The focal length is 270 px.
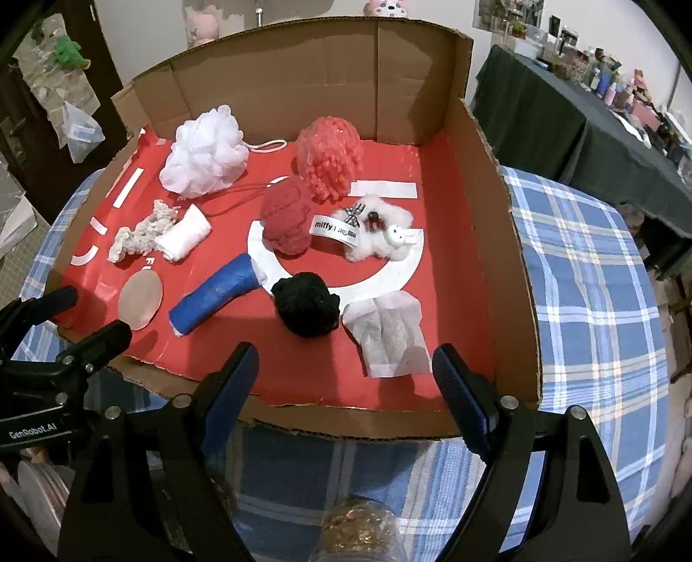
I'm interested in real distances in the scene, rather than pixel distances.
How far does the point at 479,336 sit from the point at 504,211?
0.070m

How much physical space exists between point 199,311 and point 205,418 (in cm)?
11.4

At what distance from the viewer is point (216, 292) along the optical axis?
16.2cm

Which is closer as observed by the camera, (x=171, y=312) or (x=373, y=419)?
(x=373, y=419)

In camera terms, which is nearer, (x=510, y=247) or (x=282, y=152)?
(x=510, y=247)

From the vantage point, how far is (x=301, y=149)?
0.667 feet

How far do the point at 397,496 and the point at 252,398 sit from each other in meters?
0.103

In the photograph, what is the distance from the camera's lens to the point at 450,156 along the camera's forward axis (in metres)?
0.205

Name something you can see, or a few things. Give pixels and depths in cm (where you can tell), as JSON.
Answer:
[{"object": "red sponge", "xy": [286, 221], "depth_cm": 17.3}, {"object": "blue roll", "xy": [216, 294], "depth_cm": 16.2}, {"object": "black yarn ball", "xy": [305, 305], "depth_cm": 14.4}, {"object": "blue plaid tablecloth", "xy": [584, 281]}, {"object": "white pouch", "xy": [387, 337], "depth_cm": 14.4}, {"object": "coral pouf", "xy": [331, 156], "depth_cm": 18.9}]

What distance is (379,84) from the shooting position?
0.198 m

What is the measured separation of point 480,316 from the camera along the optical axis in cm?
13.7

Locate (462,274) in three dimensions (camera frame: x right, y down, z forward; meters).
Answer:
(0.077, -0.001, 0.162)

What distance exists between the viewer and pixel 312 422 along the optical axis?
11.2 centimetres

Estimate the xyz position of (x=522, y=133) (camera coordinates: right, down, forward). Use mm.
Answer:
(535, -428, 584)

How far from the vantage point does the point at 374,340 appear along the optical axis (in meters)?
0.148

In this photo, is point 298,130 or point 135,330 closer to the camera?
point 135,330

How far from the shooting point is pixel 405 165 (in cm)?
23.9

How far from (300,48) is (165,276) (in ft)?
0.765
